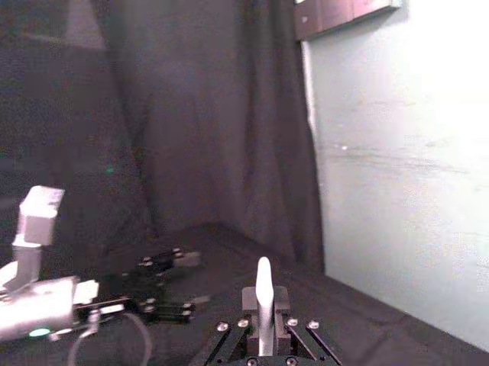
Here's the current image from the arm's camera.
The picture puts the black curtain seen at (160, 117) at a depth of seventy-nine centimetres.
